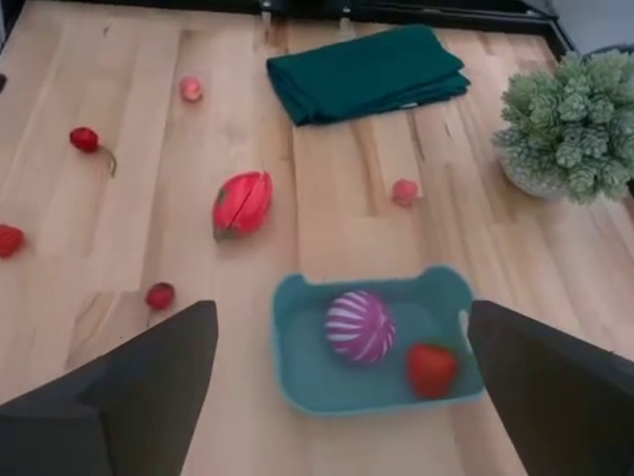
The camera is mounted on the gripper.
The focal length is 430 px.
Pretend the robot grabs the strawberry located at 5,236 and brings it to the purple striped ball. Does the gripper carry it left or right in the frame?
right

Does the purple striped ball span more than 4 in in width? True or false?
False.

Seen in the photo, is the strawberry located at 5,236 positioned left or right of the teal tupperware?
left

